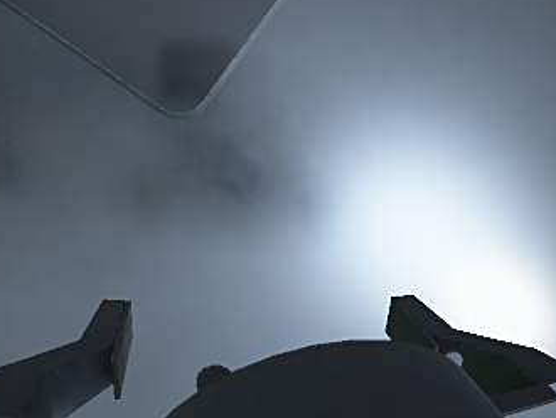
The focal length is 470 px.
depth to the point at (548, 42): 160 mm
farthest of the point at (511, 194) and the point at (363, 64): the point at (511, 194)
distance camera to the point at (213, 58): 134 mm
depth reading for the point at (162, 128): 145 mm
Euclidean distance the point at (511, 194) to the point at (363, 64): 82 mm
distance camera to the point at (164, 154): 147 mm
